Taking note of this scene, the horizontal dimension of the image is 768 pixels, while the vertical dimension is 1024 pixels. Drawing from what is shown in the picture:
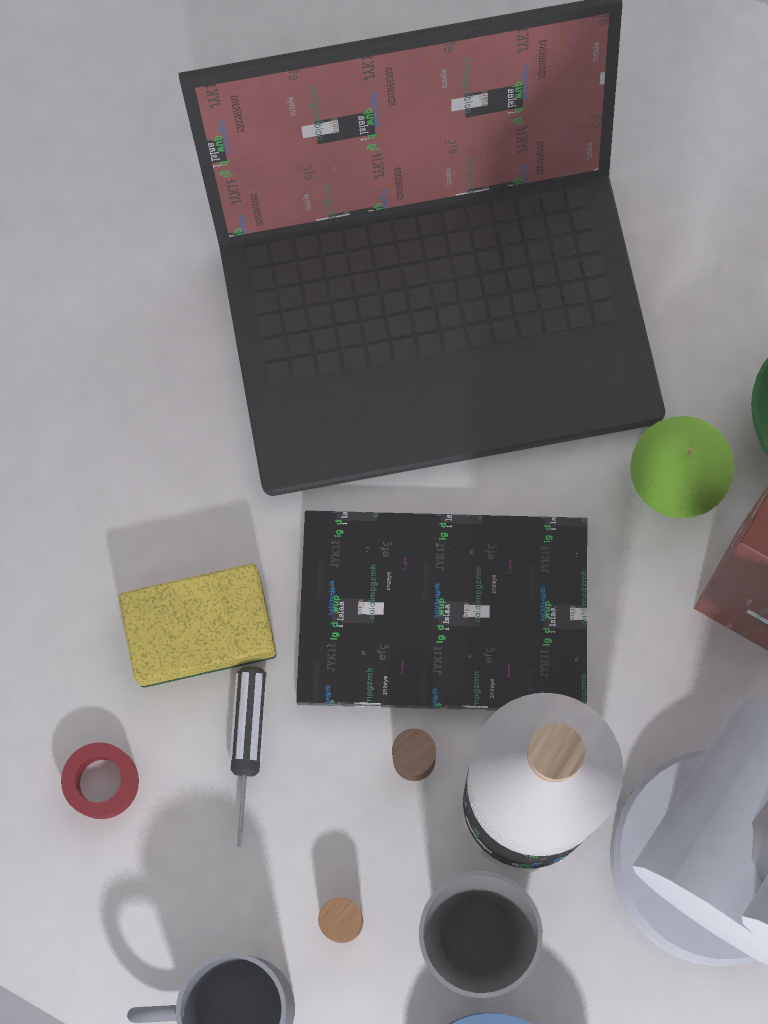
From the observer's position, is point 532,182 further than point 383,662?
Yes

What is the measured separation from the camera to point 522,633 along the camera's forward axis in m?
1.275

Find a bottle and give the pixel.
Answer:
(540, 781)

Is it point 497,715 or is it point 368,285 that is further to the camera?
point 368,285

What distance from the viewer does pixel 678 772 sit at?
1.225 meters

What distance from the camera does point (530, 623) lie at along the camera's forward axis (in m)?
1.276

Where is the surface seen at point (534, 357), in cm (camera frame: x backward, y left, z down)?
(-132.9, -11.2, -11.5)

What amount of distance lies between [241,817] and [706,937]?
326 mm

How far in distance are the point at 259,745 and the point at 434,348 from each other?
0.320 m

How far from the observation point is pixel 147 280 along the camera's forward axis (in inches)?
53.70

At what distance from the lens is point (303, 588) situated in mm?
1286

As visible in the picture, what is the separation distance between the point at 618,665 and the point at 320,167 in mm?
418

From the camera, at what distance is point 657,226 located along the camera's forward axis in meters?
1.367

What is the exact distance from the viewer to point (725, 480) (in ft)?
4.132

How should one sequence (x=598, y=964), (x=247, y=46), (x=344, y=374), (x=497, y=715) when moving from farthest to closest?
1. (x=247, y=46)
2. (x=344, y=374)
3. (x=598, y=964)
4. (x=497, y=715)

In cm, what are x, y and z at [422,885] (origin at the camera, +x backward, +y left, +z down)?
(-124.3, -2.7, 25.9)

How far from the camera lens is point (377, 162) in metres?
1.304

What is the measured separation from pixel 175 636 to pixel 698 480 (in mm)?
382
